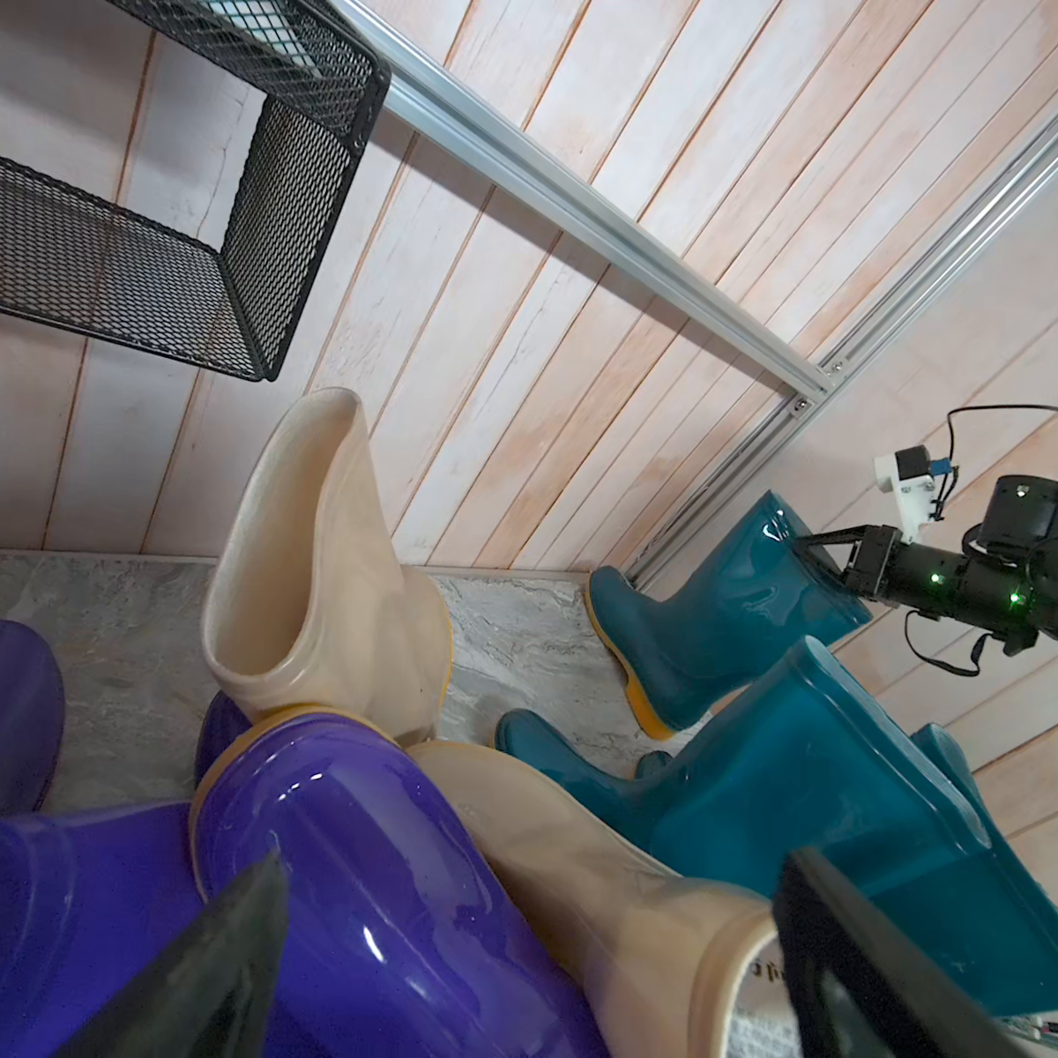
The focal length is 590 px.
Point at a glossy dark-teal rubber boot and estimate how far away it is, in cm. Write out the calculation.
Pixel: (696, 670)
Opposite edges: (619, 661), (799, 556)
Size in the image = √((799 − 619)² + (661 − 556)²) = 208 px
Actual size ≈ 22.8 cm
Distance from the camera = focal length × actual size / size in the image = 590 × 22.8 / 208 = 64.7 cm
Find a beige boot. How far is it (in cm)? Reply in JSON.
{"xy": [326, 626], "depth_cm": 23.6}
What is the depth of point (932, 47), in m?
0.511
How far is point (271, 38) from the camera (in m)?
0.197
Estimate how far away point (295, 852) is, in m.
0.196
